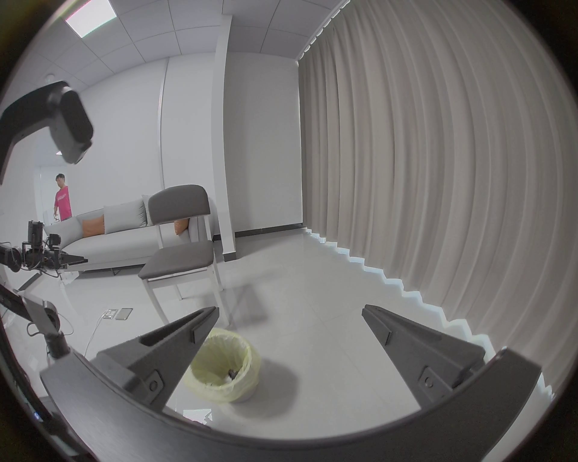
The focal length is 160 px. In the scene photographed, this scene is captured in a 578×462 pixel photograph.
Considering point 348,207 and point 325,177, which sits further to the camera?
point 325,177

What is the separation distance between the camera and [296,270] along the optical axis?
1.387 metres

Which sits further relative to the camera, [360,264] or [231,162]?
[231,162]

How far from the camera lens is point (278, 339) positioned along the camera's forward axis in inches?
28.42

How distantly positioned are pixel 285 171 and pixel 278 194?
1.198ft

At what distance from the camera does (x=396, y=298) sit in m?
0.913

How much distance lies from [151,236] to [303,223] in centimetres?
207.1

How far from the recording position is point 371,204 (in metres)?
1.195

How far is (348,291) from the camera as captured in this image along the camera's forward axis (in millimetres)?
1065

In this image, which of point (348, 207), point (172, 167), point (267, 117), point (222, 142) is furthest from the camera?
point (267, 117)

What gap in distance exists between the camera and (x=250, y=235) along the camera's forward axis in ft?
7.701

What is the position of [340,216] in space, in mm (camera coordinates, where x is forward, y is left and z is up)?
(1616, -548, 160)

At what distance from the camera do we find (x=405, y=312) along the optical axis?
2.564 feet

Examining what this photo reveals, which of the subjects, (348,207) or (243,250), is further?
(243,250)

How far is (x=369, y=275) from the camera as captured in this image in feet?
4.033

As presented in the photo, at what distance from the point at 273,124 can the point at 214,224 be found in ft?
5.500

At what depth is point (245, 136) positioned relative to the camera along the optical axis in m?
1.943

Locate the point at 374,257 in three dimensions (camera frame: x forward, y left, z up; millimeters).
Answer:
(1243, -747, -220)

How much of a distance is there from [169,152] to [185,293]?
1.847 metres

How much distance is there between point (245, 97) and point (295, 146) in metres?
1.050

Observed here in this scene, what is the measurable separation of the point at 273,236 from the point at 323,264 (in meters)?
1.025

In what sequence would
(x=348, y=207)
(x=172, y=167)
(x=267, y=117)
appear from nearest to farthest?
(x=348, y=207), (x=172, y=167), (x=267, y=117)

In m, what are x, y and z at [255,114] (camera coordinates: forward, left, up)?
(1.893, 0.485, 1.676)
